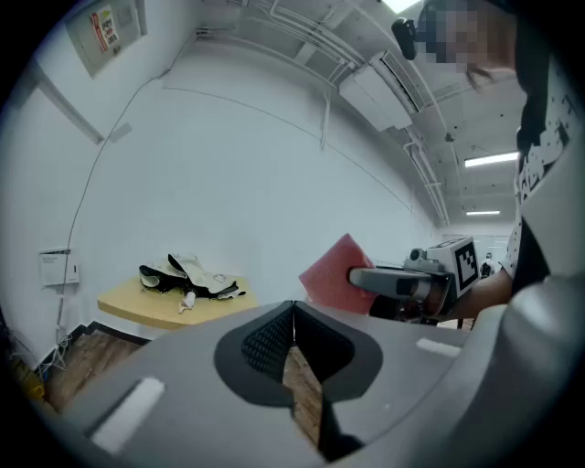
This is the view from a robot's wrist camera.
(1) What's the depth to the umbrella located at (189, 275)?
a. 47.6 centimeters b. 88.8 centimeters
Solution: a
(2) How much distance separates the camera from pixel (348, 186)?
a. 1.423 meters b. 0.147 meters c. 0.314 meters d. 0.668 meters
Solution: a
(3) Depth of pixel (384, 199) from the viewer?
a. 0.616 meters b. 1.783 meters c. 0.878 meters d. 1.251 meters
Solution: b
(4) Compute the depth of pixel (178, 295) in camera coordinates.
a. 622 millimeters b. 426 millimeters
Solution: b
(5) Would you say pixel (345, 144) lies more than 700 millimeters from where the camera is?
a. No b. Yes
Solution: b
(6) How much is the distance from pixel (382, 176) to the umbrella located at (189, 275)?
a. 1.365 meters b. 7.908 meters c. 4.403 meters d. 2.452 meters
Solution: d
